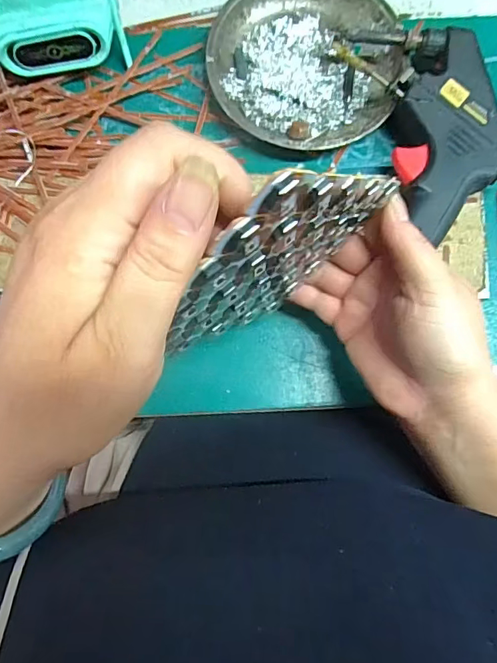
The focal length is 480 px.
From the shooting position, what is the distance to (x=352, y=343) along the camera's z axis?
0.947 ft

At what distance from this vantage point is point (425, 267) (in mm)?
237

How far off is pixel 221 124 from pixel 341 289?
16.5 cm

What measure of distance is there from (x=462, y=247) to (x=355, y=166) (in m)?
0.10

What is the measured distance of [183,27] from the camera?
371 mm

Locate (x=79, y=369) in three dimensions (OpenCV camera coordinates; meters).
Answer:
(-0.047, 0.011, 0.131)

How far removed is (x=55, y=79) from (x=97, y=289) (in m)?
0.30

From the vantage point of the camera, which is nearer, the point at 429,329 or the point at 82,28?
the point at 429,329

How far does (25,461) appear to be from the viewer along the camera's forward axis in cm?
14.7

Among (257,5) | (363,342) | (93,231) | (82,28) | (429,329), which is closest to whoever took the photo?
(93,231)

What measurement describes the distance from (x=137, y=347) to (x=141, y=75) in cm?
30.3

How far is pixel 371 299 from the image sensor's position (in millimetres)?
281

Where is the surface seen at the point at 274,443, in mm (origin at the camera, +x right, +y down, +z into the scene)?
(17, 75, 317)

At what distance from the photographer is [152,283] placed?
5.20 inches

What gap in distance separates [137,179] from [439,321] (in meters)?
0.16

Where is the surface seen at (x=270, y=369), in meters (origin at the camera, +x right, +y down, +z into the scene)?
(0.015, 0.026, 0.334)

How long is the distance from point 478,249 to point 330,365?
133mm

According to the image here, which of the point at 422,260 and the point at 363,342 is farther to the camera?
the point at 363,342

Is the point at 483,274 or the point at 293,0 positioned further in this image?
the point at 293,0

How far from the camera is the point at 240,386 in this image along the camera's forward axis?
33.1cm

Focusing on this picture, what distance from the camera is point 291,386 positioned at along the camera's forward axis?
1.091ft

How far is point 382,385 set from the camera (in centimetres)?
26.3

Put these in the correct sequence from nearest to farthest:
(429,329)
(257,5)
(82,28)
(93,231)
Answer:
(93,231)
(429,329)
(82,28)
(257,5)
